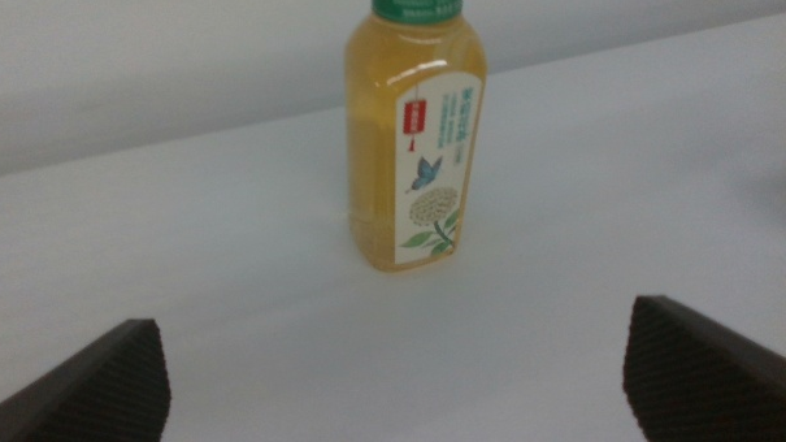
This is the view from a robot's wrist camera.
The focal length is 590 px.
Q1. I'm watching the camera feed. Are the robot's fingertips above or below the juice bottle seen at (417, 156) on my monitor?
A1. Below

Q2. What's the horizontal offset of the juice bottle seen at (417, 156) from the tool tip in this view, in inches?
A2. 0.8 inches to the right

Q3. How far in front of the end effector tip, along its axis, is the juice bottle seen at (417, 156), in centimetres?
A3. Around 17.5 centimetres

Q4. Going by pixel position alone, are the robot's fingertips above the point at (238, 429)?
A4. Yes

